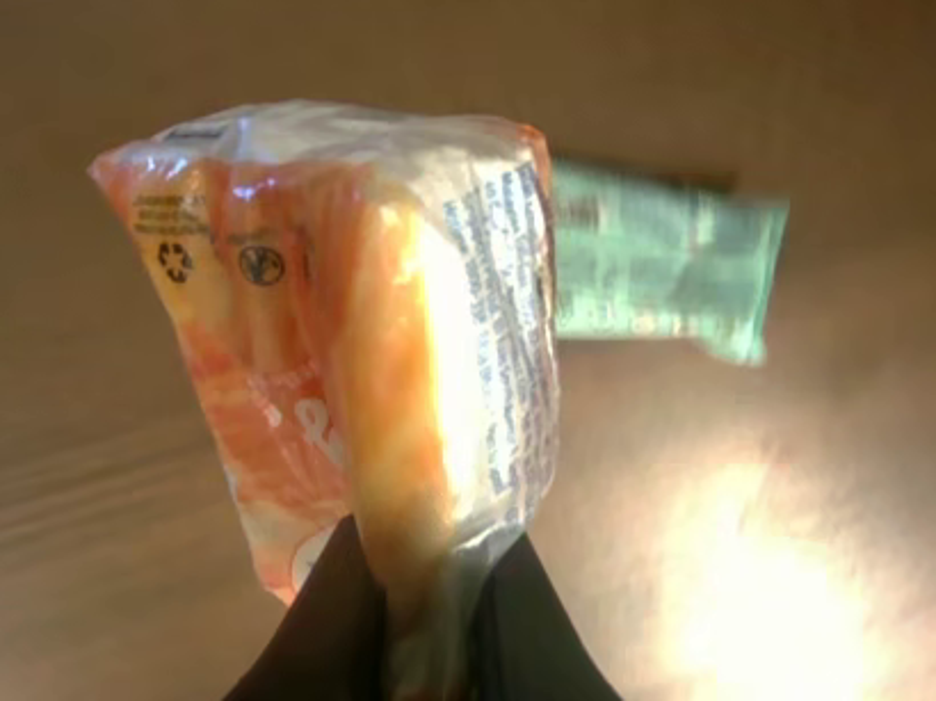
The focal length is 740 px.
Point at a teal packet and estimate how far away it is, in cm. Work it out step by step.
Pixel: (665, 279)
Endpoints: (646, 336), (672, 185)
Apparent span = sqrt((672 - 646)^2 + (336 - 185)^2) = 153 px
Physical span: about 7.8 cm
Distance from the camera = focal length * physical span / apparent span = 740 * 7.8 / 153 = 37.7 cm
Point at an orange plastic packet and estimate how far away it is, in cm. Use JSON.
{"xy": [357, 357], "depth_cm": 7.4}
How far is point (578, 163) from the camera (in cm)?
37.3
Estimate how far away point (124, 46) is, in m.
0.350
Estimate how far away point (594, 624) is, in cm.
39.1
